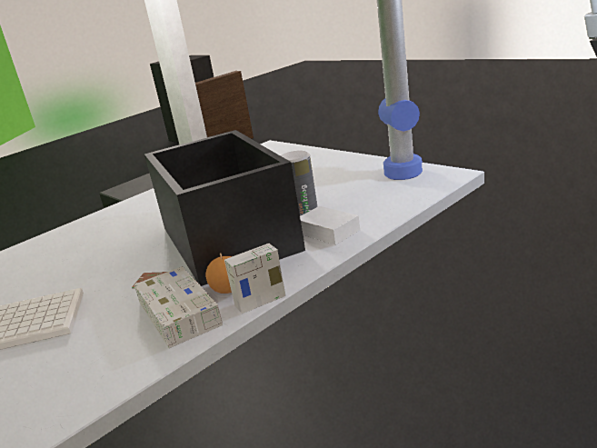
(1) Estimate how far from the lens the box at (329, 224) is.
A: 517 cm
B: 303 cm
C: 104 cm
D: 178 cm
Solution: C: 104 cm
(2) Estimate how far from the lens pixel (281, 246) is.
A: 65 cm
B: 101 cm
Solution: B: 101 cm
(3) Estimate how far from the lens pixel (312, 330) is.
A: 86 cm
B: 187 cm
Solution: B: 187 cm
